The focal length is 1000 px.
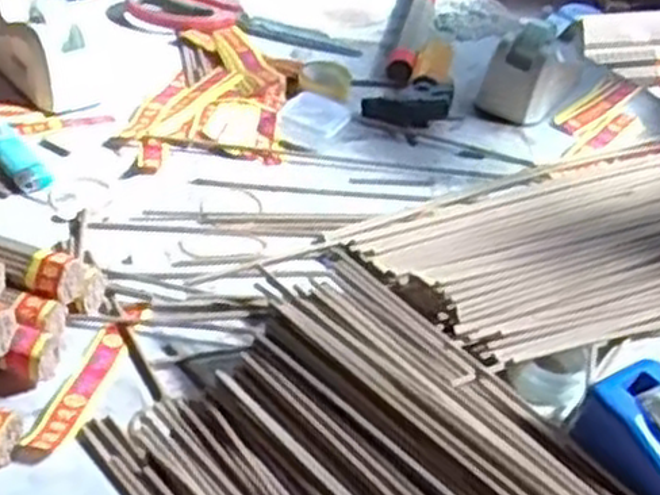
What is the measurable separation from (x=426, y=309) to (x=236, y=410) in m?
0.127

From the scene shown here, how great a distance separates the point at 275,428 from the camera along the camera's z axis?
496 millimetres

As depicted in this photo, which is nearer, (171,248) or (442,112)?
(171,248)

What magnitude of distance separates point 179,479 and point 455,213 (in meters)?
0.286

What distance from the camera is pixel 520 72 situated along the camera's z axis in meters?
0.782

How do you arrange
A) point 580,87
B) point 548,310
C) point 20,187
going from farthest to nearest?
point 580,87, point 20,187, point 548,310

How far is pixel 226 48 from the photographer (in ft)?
2.693

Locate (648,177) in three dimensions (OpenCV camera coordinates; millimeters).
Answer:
(230, -50, 728)

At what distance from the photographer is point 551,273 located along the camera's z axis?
0.603m

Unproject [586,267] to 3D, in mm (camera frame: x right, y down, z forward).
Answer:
(157, 12, 615)

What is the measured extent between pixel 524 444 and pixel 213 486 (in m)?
0.152

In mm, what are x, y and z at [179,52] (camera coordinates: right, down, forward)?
(-124, -161, 825)

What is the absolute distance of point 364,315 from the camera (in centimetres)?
54.6

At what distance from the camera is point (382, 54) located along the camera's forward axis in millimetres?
861

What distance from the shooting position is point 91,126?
73.1cm

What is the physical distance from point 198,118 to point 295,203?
0.383 ft

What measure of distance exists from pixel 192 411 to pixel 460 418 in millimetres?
136

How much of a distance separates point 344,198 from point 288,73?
14.9 cm

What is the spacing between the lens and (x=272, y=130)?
28.88 inches

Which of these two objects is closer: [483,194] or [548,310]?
[548,310]

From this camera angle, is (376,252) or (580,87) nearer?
(376,252)

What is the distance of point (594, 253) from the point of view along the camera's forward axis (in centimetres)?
62.9

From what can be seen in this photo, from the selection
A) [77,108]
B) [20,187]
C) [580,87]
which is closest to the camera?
[20,187]
